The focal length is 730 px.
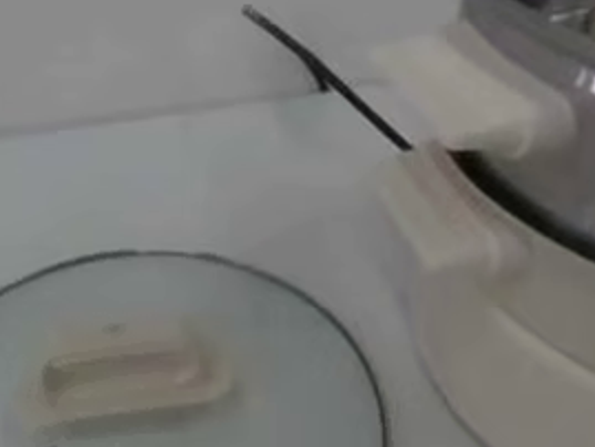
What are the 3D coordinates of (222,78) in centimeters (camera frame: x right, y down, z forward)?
(-6.9, -12.7, 65.7)

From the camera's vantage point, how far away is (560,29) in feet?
0.931

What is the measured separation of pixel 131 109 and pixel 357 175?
208 mm

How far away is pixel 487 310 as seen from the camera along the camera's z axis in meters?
0.362

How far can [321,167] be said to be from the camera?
60.2cm

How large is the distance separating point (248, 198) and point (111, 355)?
216 millimetres

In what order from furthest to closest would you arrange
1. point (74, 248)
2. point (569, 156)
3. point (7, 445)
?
point (74, 248) → point (7, 445) → point (569, 156)

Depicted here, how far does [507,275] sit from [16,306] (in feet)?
0.964

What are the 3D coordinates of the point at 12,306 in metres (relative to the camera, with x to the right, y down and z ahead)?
(-0.185, 0.053, 0.447)

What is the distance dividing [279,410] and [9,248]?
23.2 centimetres

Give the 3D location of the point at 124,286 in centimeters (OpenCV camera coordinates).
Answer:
(-11.4, 4.1, 47.0)

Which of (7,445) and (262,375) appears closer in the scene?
(7,445)

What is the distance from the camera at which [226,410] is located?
399 mm

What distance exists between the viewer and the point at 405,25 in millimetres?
694

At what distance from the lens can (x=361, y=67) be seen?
701mm

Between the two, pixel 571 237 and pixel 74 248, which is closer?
pixel 571 237

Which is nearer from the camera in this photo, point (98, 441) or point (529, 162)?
point (529, 162)

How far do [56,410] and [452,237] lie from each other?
0.700 feet

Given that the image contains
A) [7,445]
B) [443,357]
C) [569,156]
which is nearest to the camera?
[569,156]

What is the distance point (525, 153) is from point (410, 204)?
0.232ft

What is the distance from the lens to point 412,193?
36.2cm

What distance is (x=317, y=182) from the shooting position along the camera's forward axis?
0.585m

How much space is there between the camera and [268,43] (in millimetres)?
654
